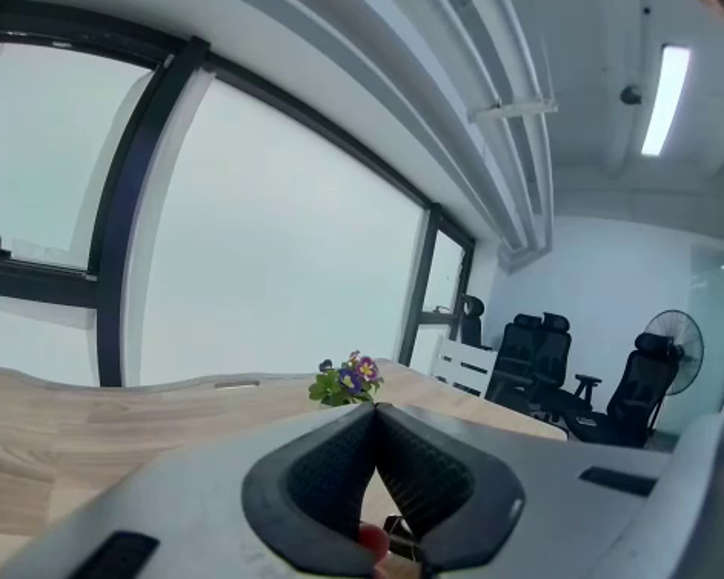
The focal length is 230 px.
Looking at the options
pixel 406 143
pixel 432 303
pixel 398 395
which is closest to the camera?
pixel 398 395

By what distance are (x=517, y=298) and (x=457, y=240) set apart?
4.877 feet

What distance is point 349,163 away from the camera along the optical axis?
3.793 ft

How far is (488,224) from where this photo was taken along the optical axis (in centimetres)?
179.1

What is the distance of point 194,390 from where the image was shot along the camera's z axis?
17.86 inches

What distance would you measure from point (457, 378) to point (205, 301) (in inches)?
52.35

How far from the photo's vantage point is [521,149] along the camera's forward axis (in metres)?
2.24

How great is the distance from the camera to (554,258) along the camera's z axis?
96.77 inches

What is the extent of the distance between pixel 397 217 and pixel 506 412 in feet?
4.11

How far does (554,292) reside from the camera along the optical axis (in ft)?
7.92

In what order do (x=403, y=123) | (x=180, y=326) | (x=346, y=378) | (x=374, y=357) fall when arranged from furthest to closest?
(x=374, y=357) → (x=403, y=123) → (x=180, y=326) → (x=346, y=378)

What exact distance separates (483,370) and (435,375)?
28.5 centimetres

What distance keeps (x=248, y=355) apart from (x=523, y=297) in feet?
10.30

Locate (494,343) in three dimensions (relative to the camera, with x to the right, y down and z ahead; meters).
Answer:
(1.778, 0.723, 2.815)

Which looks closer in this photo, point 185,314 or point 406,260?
point 185,314

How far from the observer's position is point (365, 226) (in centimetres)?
130.8

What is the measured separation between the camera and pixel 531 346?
2.06 m

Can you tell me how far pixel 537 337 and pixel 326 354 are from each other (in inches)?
84.90

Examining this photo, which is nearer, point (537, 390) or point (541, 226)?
point (537, 390)

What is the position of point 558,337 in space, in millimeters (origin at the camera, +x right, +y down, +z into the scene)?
(1947, 467, 1852)

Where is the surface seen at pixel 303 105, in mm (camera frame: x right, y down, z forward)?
(-258, -810, 849)

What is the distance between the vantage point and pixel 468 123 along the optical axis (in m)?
1.02

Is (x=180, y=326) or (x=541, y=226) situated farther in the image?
(x=541, y=226)
